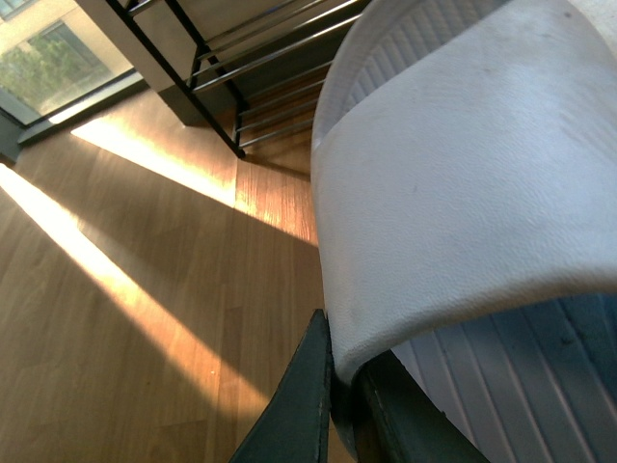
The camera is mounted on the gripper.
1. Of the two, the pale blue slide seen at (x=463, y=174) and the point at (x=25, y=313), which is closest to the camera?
The pale blue slide seen at (x=463, y=174)
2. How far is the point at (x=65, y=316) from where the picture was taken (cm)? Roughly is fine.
About 85 centimetres
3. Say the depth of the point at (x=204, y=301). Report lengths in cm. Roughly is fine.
About 71 centimetres
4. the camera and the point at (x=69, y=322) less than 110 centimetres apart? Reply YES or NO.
YES
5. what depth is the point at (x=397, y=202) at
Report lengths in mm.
About 74 millimetres
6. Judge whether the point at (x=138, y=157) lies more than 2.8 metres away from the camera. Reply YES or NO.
NO
